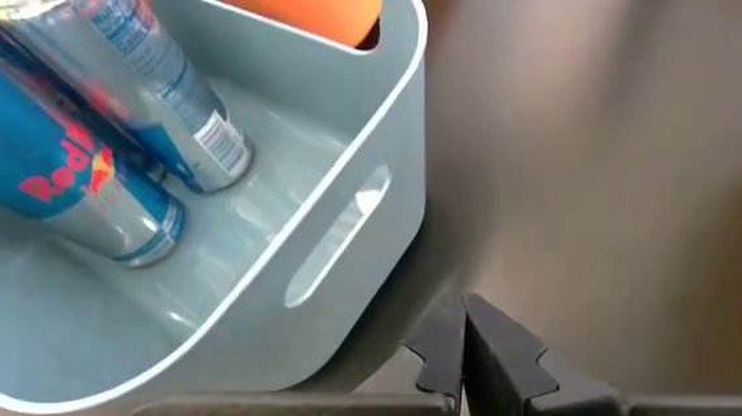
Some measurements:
Gripper-view vertical move to the blue-tabbed can @ [67, 184] = up
the blue-tabbed can @ [67, 184] forward distance from tips along the gripper's pointing direction (millimetres) = 107
side shift to align with the blue-tabbed can @ [67, 184] (millimetres; use signs: + is left) = +184
